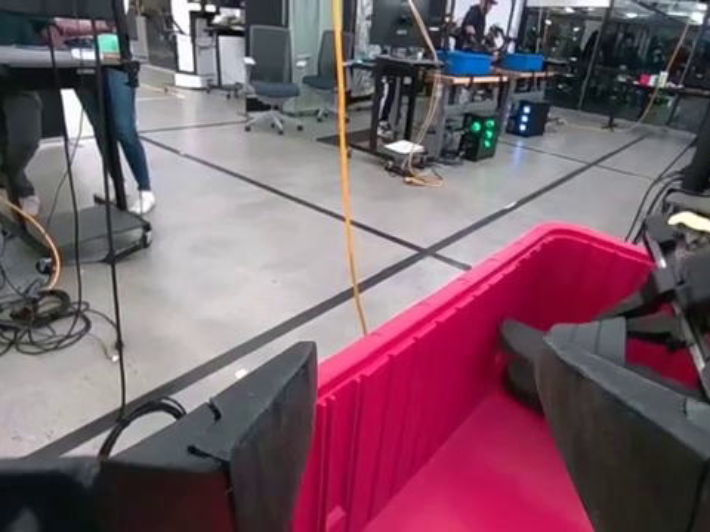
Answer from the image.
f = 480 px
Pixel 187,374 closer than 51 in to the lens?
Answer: No.
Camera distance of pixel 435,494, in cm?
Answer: Pixel 435,494 sits about 45.5 cm away.
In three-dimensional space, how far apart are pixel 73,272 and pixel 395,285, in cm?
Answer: It comes to 162.4 cm.
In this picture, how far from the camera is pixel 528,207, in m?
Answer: 3.759 m, roughly.
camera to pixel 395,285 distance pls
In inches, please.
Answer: Roughly 100.6 in.
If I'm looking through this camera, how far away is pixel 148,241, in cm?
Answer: Somewhere near 281.8 cm.
